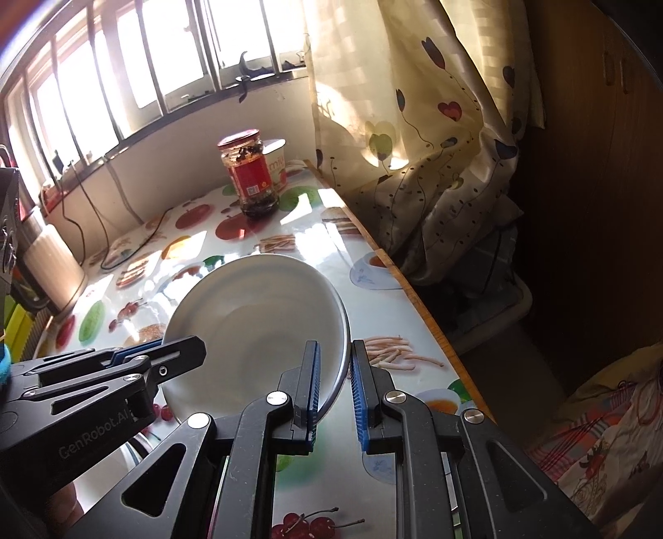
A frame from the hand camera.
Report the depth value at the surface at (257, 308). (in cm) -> Roughly 16 cm.
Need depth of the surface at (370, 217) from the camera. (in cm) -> Roughly 51 cm.
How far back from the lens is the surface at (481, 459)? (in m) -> Roughly 0.05 m.
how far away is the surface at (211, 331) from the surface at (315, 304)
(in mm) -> Roughly 73 mm.
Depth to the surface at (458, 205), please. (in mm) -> Roughly 394 mm.
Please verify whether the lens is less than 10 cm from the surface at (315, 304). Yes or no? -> No.
